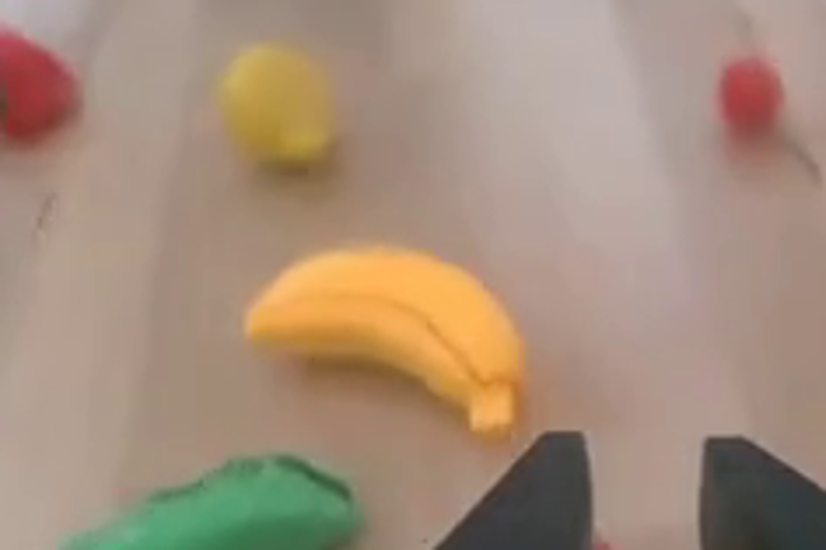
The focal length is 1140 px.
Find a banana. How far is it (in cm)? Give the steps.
Location: (372, 303)
Edges: (381, 364), (426, 253)
Apparent size = √((426 − 381)² + (364 − 253)²) = 120 px
True size ≈ 3.6 cm
Depth = focal length × true size ÷ apparent size = 1140 × 3.6 ÷ 120 = 34.2 cm
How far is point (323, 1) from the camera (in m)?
0.535
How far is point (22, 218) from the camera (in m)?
0.449
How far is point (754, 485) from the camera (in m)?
0.094
